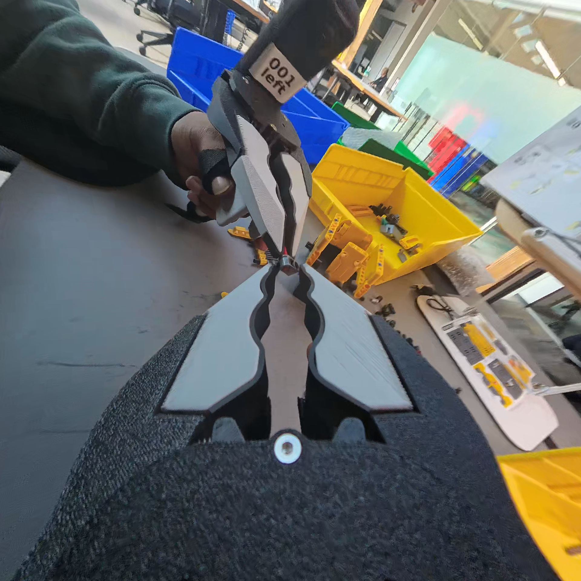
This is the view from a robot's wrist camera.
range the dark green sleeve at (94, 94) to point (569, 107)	198.3 inches
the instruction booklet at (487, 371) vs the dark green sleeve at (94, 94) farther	the instruction booklet
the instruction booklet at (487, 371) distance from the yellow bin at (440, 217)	12.6 inches
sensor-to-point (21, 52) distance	8.1 inches
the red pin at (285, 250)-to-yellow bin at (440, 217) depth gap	14.2 inches
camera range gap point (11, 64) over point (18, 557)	4.2 inches
